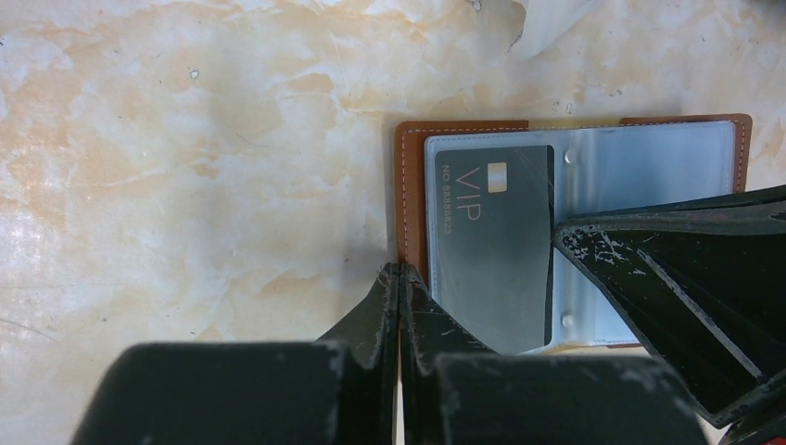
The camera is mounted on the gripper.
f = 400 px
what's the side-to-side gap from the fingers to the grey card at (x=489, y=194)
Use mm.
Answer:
34 mm right.
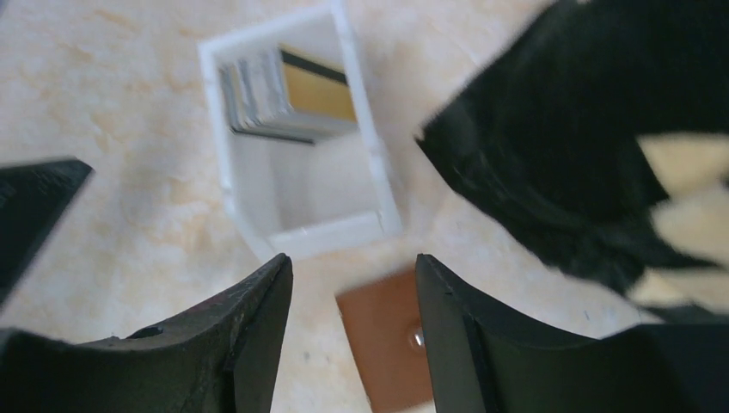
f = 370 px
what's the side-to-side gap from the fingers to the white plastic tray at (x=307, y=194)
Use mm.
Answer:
49 mm left.
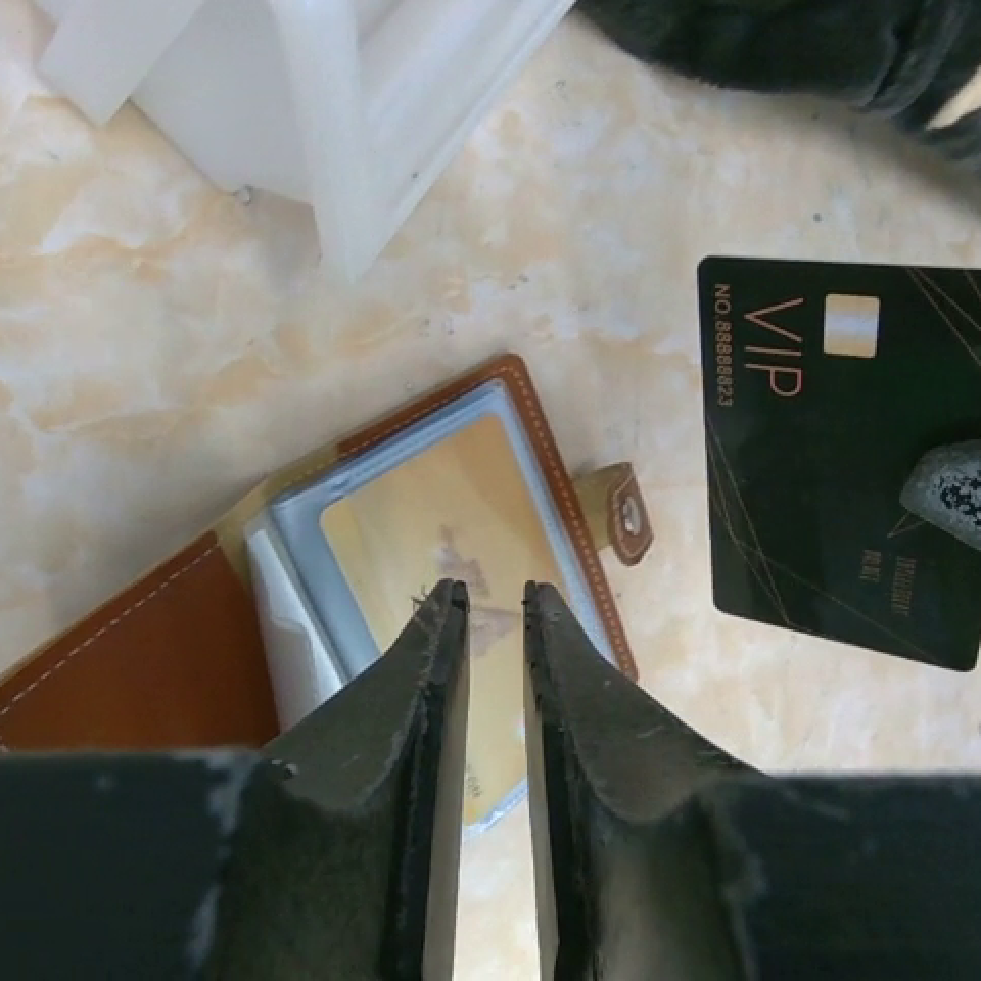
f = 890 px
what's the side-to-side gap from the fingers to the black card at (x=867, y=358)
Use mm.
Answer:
62 mm right.
